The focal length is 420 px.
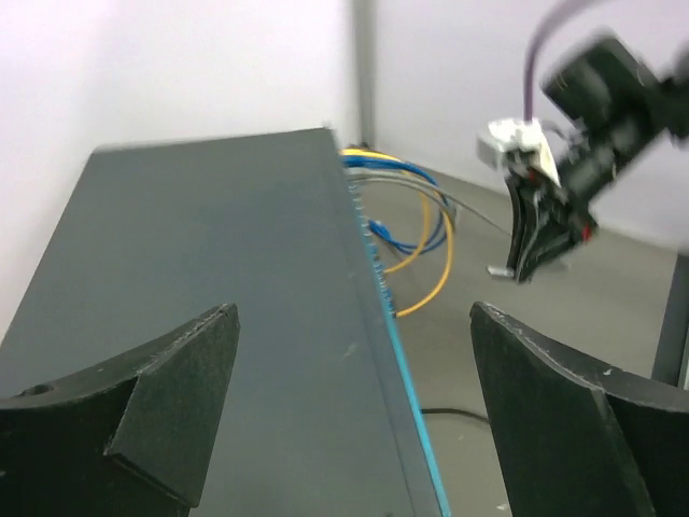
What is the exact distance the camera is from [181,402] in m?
0.10

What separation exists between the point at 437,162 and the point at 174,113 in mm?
601

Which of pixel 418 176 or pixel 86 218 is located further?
pixel 418 176

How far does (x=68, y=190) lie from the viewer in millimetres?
502

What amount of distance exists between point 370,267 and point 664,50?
0.60 metres

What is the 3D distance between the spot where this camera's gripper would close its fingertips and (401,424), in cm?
15.0

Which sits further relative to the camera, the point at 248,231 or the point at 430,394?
the point at 430,394

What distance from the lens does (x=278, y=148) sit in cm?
50.2

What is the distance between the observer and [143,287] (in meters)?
0.35

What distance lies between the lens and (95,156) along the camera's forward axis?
1.617 feet

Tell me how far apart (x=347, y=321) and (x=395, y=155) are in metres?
0.79

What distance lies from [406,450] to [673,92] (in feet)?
1.23

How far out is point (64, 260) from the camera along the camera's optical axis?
0.37m

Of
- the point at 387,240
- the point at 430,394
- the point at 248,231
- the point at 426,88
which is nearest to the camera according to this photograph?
the point at 248,231

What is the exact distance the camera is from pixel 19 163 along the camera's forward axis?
1.470 feet

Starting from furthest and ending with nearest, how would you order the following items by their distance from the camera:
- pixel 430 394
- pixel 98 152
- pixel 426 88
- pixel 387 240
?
pixel 426 88 > pixel 387 240 > pixel 430 394 > pixel 98 152

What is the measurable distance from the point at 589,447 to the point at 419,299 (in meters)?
0.64

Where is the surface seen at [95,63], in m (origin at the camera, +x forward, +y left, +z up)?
(0.472, 0.289, 0.223)

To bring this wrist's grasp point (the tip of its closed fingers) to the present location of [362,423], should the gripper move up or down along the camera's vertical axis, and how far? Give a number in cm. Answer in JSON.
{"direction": "down", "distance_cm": 8.6}

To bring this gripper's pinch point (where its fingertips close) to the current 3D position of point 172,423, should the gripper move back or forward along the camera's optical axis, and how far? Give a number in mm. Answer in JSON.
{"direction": "back", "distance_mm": 51}

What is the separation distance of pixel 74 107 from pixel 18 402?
0.52 metres

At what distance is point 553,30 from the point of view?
67.8 centimetres

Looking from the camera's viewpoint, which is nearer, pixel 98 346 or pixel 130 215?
pixel 98 346

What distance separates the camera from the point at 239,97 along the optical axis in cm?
67.6

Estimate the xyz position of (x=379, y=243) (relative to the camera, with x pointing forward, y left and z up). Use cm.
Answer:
(79.8, -5.6, 2.9)

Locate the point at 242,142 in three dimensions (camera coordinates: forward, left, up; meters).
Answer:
(0.512, 0.131, 0.142)

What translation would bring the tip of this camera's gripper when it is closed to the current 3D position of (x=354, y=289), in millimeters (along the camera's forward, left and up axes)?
(198, -3, -6)
